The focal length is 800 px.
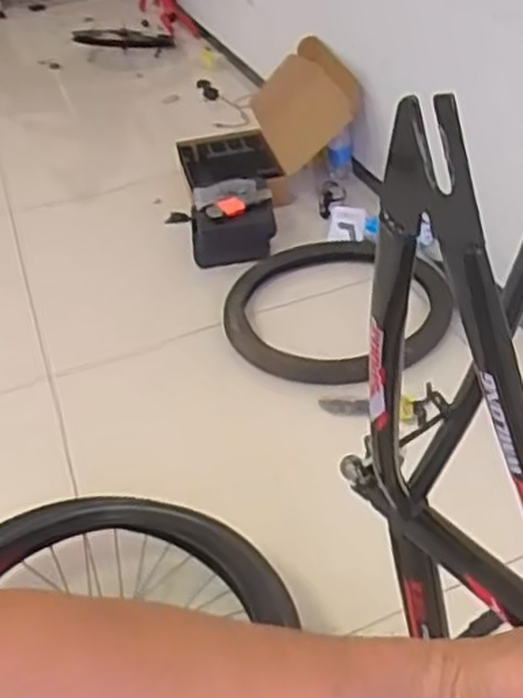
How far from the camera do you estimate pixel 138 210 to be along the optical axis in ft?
6.984

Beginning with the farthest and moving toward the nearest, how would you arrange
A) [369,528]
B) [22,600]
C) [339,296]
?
[339,296] → [369,528] → [22,600]

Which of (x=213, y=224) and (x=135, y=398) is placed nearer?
(x=135, y=398)

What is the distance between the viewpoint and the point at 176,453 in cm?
162.0

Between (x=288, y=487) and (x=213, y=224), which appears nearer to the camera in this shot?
(x=288, y=487)

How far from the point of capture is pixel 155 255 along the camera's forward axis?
6.870 ft

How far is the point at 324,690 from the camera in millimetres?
369

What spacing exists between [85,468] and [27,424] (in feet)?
0.457

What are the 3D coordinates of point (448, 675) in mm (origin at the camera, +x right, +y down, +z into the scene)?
(91, 157, 386)

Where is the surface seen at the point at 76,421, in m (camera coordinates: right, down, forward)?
(-0.351, 0.138, 1.600)

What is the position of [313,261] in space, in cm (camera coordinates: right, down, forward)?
(12.2, -20.2, 181.2)

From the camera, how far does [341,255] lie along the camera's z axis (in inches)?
71.20

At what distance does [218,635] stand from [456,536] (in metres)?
0.327

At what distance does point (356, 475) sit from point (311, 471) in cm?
85.8

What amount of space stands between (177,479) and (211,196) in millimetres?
672

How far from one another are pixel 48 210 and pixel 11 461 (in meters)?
1.030

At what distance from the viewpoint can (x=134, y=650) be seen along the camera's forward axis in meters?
0.331

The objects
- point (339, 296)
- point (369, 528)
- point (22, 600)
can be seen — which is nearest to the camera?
point (22, 600)

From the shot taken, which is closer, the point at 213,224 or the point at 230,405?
the point at 230,405

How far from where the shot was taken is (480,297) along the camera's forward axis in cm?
34.0

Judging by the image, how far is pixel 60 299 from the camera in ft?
7.337

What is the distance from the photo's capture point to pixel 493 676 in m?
0.370

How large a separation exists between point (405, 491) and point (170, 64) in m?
2.424
